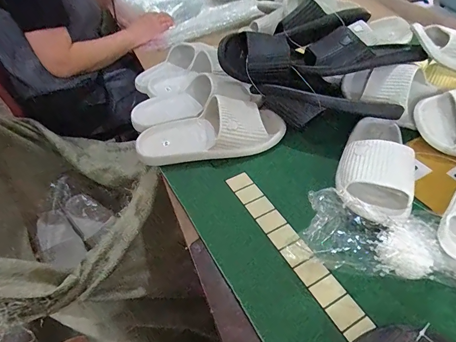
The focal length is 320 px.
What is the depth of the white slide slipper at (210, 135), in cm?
57.4
